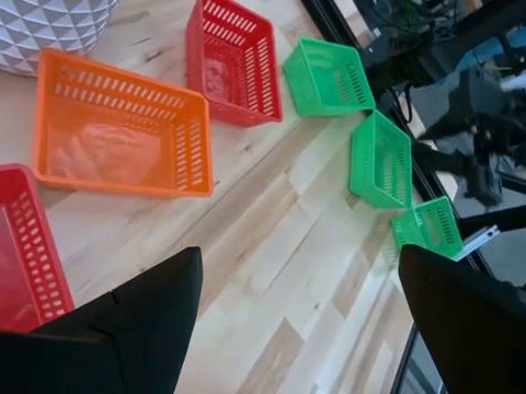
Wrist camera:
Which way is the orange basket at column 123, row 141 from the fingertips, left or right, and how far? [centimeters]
left: 16.2 cm

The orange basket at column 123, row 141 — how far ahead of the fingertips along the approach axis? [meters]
0.270 m

